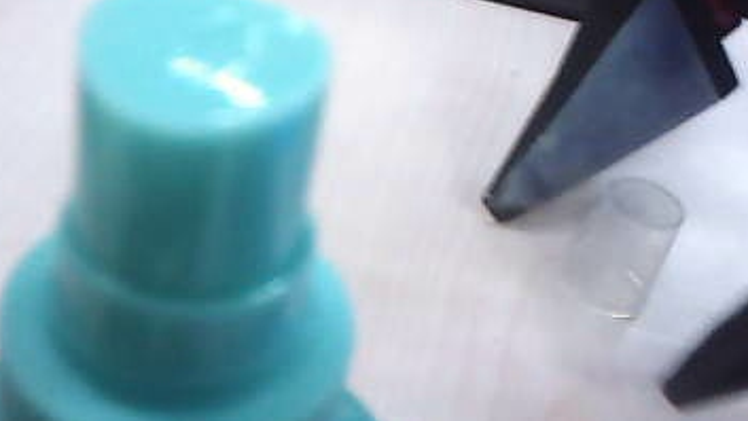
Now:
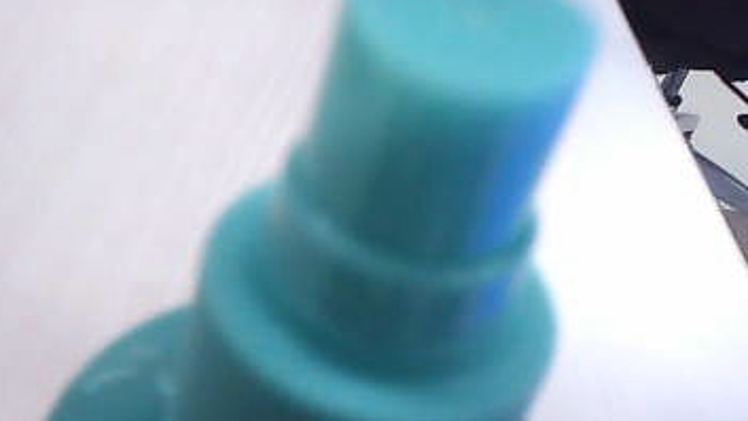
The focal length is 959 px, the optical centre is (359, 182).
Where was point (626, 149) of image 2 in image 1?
out of view
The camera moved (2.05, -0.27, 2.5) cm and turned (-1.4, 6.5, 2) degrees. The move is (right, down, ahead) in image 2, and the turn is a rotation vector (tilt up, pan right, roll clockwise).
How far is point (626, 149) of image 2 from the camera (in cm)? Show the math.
Match in image 1: out of view, so can't triangulate
Depth ≈ 28.1 cm
